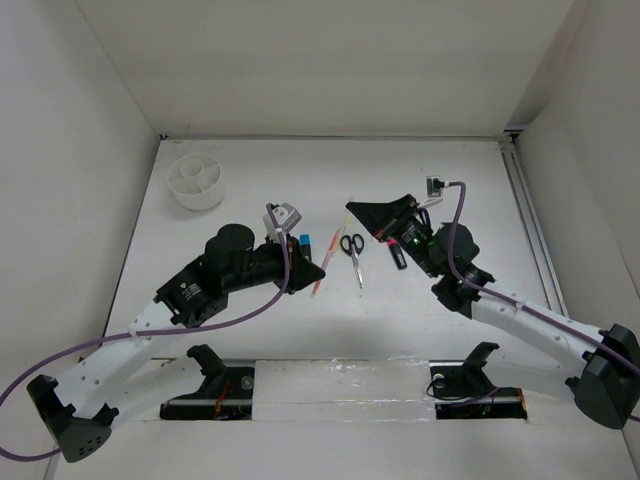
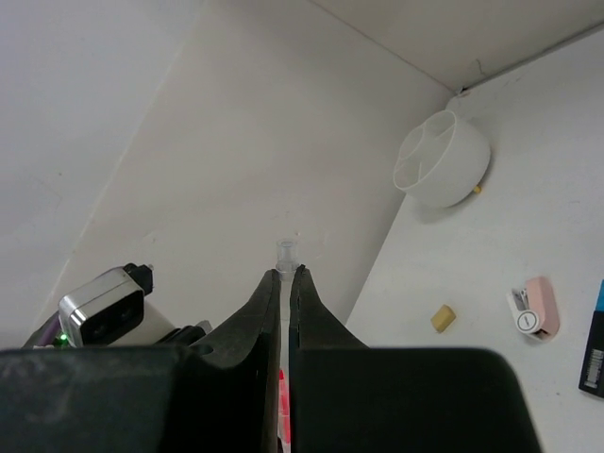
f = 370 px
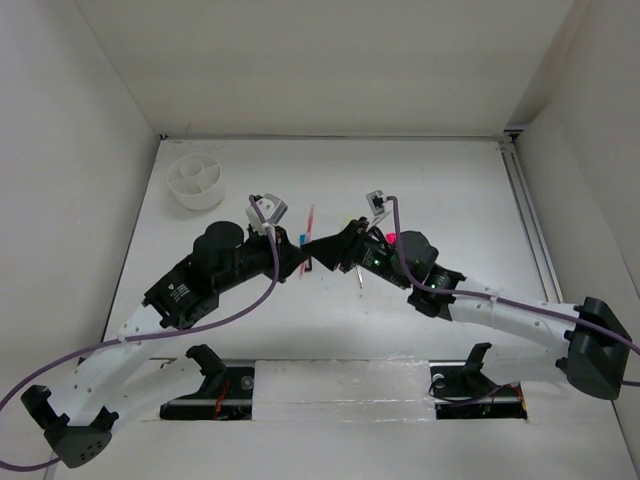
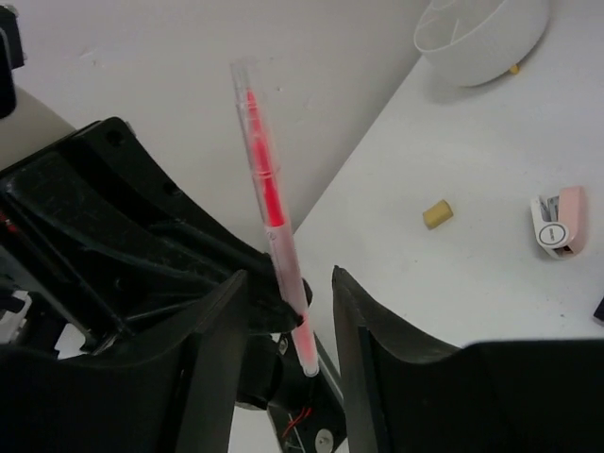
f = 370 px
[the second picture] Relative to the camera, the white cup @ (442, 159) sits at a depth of 552 mm.
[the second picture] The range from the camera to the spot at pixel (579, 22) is 560 mm.
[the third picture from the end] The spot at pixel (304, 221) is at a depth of 799 mm.
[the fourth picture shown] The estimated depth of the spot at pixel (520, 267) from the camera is 359 mm.
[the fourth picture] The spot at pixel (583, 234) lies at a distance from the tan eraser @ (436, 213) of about 160 mm.
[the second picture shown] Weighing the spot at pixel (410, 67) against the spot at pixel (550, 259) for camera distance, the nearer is the spot at pixel (550, 259).
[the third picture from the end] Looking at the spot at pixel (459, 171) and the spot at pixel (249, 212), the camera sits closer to the spot at pixel (459, 171).
